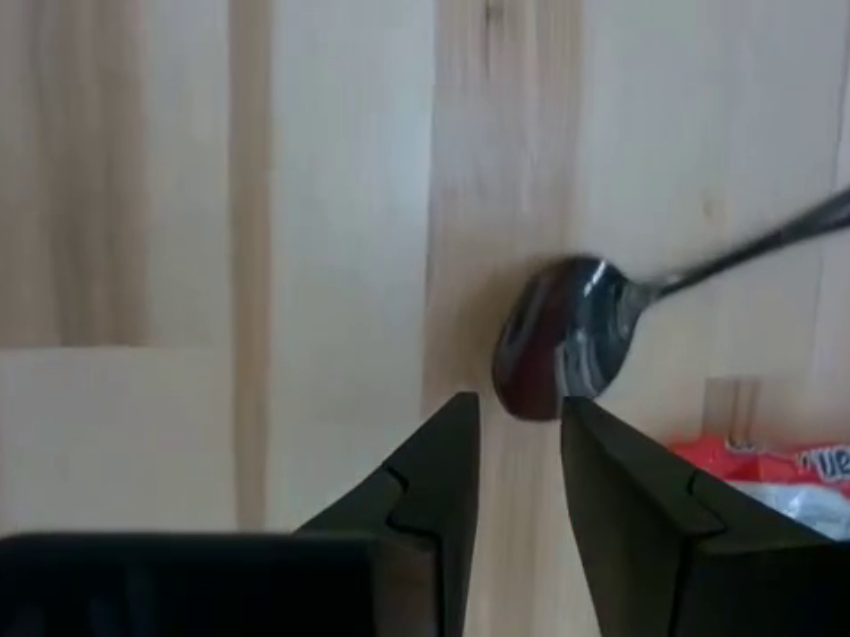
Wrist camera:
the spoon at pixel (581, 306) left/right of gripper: right
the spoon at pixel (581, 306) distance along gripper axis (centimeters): 3
